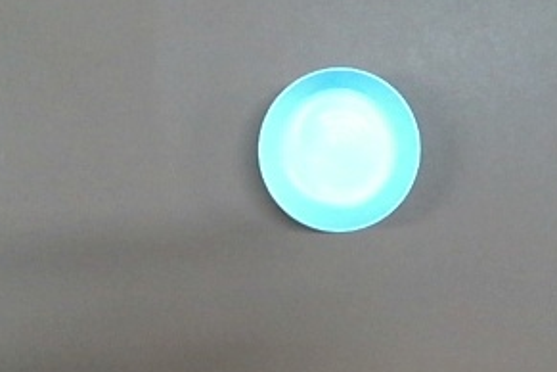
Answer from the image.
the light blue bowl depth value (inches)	22.8
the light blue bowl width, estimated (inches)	4.8
